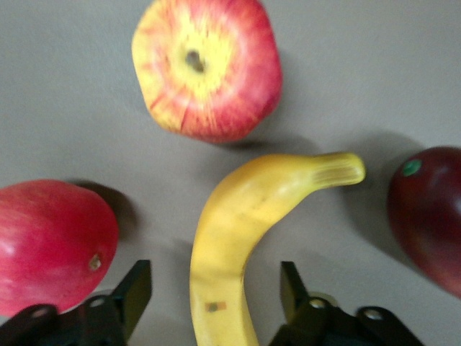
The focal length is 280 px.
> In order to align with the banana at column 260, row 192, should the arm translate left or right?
Right.
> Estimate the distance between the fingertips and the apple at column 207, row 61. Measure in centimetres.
About 12.0 cm.
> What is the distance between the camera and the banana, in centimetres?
About 14.4 cm.
